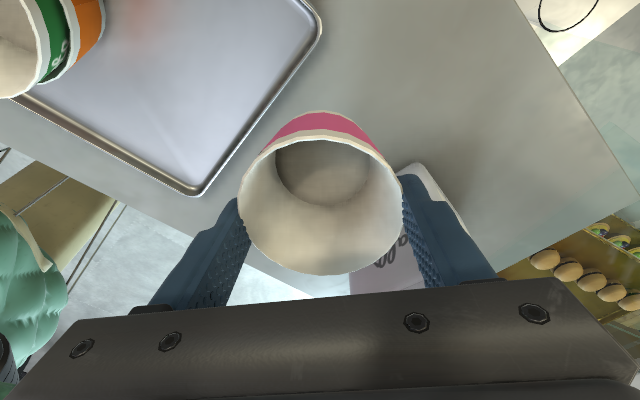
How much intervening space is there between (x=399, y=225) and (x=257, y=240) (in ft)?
0.23

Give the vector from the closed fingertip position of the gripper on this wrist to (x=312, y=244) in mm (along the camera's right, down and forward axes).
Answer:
(-6, 25, 22)

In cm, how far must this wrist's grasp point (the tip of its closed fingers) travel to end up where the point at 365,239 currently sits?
3.4

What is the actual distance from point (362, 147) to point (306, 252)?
7.9cm

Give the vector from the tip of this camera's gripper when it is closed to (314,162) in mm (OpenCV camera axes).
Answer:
(-5, -24, 22)

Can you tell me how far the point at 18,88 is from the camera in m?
0.16

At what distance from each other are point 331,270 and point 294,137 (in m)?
0.08

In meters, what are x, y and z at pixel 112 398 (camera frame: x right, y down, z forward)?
(-0.038, 0.036, 0.054)

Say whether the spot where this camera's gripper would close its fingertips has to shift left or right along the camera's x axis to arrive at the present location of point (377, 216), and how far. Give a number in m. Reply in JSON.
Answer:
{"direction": "right", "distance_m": 0.030}

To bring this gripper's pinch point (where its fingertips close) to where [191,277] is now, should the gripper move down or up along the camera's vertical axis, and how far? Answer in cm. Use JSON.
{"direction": "down", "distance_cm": 2.5}

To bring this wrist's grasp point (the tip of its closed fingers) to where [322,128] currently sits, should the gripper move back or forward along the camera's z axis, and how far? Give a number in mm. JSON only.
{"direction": "back", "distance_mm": 33}

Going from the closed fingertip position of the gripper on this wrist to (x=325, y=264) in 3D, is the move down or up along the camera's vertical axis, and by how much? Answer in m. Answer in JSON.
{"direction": "down", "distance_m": 0.035}

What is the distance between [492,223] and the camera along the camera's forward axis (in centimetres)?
32.3

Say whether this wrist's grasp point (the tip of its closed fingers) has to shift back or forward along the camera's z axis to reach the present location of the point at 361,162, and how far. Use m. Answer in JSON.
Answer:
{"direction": "forward", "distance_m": 0.021}

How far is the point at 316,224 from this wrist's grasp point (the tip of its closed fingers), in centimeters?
3.5

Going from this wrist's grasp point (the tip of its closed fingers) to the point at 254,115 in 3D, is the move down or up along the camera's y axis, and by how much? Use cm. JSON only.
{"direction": "up", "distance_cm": 7.2}

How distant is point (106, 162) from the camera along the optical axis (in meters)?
0.28

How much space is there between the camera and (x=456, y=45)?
0.706 ft

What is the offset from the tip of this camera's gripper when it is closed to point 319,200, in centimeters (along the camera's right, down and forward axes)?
(-0.2, -0.1, 3.9)

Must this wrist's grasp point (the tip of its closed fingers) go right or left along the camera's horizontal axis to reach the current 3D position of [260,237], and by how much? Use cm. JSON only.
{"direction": "left", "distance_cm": 3.3}
